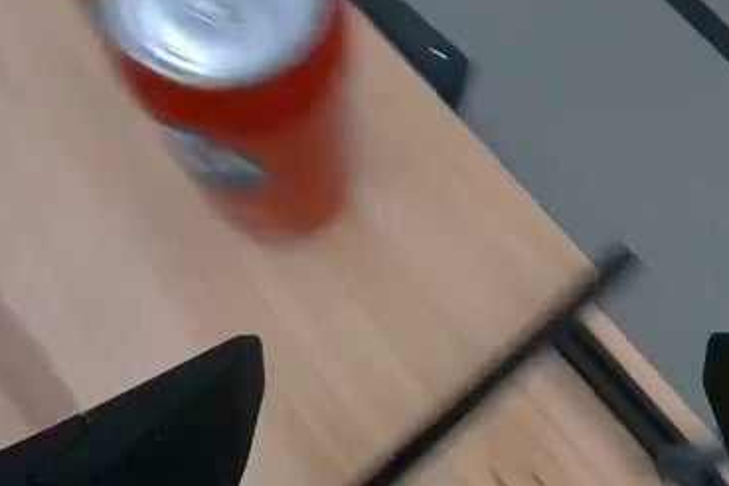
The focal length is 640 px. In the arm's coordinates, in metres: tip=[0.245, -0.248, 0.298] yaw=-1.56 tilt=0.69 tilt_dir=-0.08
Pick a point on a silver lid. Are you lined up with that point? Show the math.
Silver lid: at (214, 4)
Where the gripper would land if lowered straight down: (434, 414)
Offset right in the picture ~ -0.065 m
Offset up in the picture ~ 0.094 m
Picture right, in the arm's axes = (cos(yaw), sin(yaw)) = (cos(-1.56), sin(-1.56)) = (0.011, -1.000)
Picture up, in the arm's axes = (-sin(yaw), cos(yaw)) = (1.000, 0.011)
Move = offset right * picture right + offset up * picture up = -0.065 * (0.011, -1.000) + 0.094 * (1.000, 0.011) = (0.093, 0.066) m
Target = tip + move = (0.245, -0.248) + (0.093, 0.066) = (0.338, -0.182) m
Length of the move = sqrt(0.093**2 + 0.066**2) = 0.114 m
Lined up (within 0.02 m)? 0.114 >= 0.02, so no
